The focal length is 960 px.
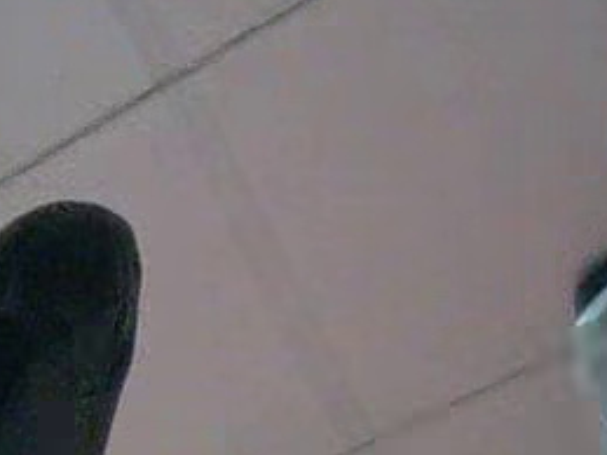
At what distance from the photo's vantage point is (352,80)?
661 millimetres

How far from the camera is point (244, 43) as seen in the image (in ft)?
2.232

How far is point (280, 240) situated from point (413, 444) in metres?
0.180

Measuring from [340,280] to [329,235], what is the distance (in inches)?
1.33

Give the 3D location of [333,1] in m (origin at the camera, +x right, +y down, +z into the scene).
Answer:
(0.021, -0.157, 0.654)

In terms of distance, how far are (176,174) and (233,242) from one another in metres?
0.066

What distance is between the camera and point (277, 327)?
2.346 ft

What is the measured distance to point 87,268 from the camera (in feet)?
0.295

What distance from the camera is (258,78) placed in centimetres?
68.1

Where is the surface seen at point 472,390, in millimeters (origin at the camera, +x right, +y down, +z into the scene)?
(121, 117, 679)

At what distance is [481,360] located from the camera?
0.672 m

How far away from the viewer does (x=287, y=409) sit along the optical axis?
725 millimetres

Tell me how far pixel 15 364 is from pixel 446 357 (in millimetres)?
624

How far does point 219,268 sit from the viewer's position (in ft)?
2.360

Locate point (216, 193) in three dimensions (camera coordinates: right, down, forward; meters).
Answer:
(-0.063, -0.026, 0.708)

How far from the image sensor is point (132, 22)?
2.307ft
